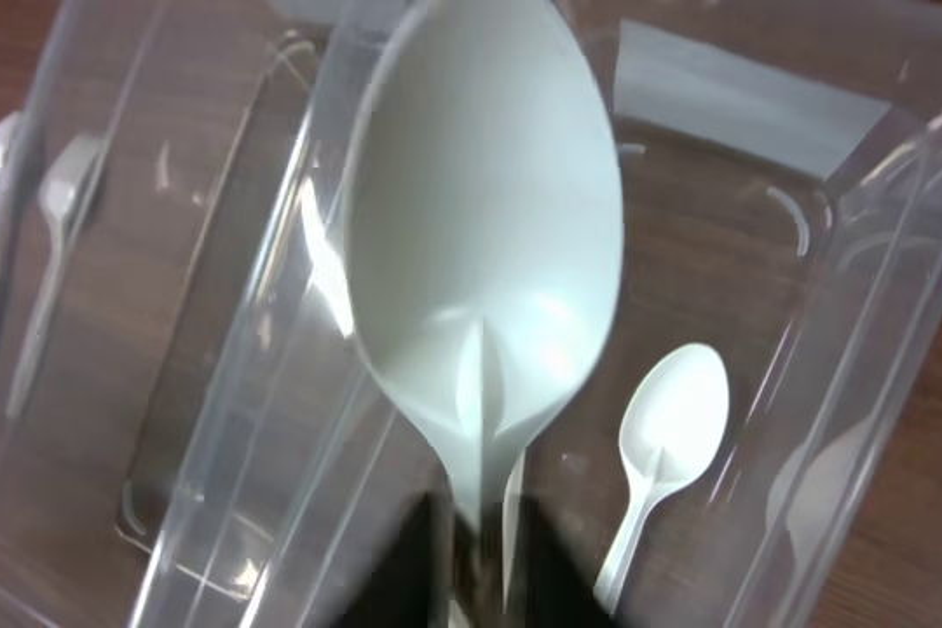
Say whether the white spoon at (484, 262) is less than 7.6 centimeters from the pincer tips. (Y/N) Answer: Y.
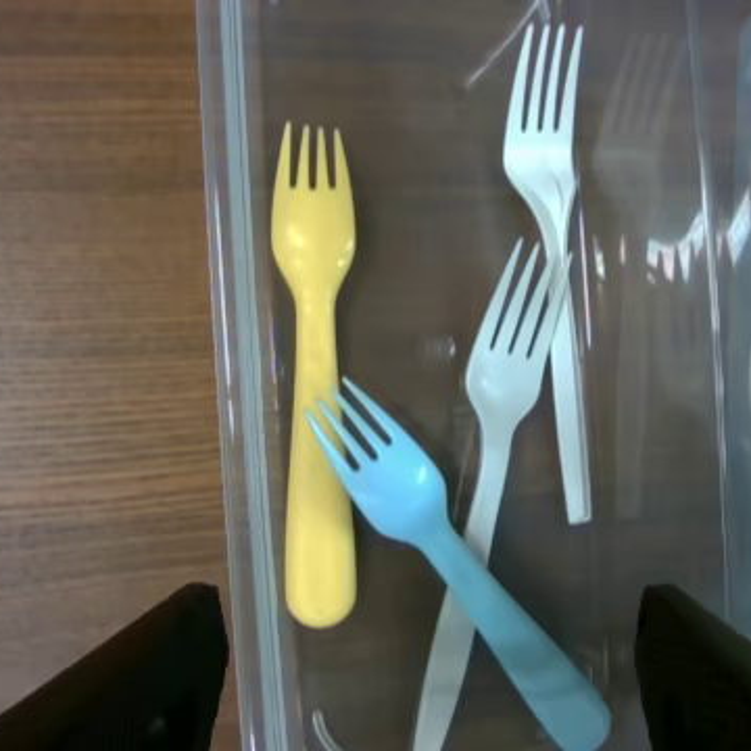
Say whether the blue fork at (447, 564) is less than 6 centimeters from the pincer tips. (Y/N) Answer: N.
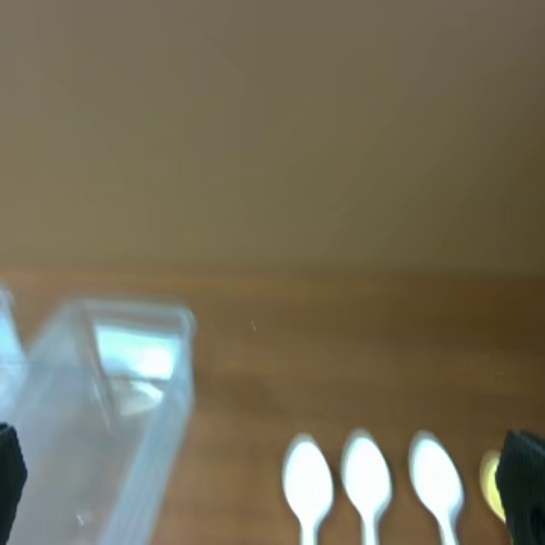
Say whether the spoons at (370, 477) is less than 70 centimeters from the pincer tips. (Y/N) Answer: Y.
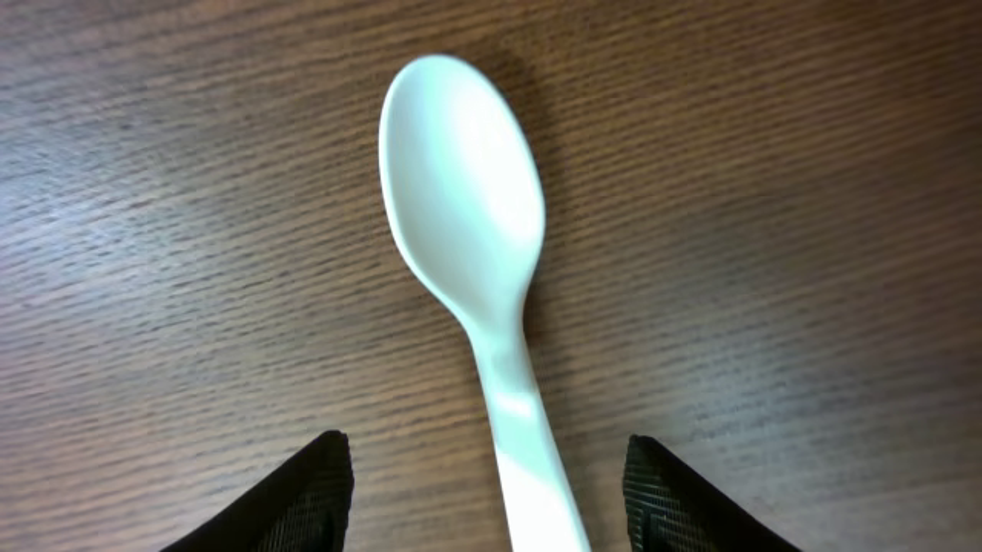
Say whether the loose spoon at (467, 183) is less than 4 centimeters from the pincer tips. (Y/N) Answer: N.
